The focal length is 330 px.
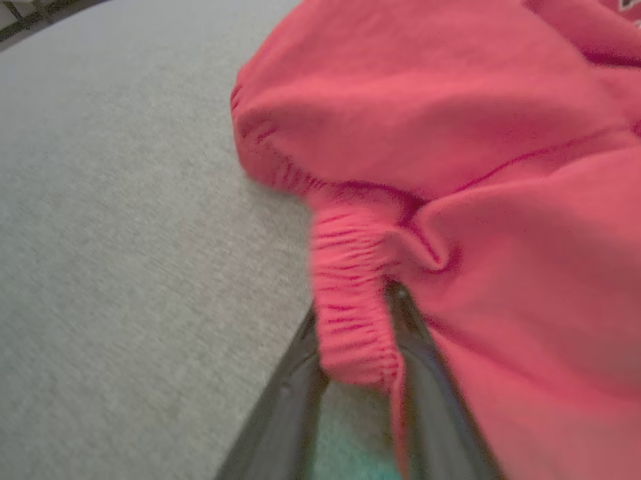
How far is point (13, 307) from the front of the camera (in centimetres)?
14.0

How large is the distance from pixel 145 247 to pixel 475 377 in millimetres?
130

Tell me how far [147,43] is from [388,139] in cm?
27.2

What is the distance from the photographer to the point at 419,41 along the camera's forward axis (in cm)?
9.5

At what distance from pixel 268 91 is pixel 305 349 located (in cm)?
8.5

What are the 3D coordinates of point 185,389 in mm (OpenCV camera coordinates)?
(-41, 46, 101)

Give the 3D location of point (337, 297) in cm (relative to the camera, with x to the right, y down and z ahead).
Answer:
(0.4, 1.5, 8.3)

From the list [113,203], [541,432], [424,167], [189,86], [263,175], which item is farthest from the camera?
[189,86]

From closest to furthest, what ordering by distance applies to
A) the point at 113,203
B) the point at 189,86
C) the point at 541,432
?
the point at 541,432 < the point at 113,203 < the point at 189,86

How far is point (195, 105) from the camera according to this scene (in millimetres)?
197

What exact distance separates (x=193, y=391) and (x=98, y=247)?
83 millimetres

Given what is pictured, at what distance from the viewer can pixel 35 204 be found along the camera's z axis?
0.579 feet

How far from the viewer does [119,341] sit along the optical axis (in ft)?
0.385

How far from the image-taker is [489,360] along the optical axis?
75mm

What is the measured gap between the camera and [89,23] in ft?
1.190

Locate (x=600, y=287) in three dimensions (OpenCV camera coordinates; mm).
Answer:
(62, 10, 65)

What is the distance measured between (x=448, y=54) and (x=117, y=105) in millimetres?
206

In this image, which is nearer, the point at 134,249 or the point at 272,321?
the point at 272,321

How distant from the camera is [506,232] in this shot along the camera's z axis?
77 mm

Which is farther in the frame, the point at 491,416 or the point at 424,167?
the point at 424,167

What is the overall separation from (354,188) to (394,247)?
0.025m

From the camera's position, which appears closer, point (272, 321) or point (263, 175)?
point (272, 321)

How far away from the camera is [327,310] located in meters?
0.080
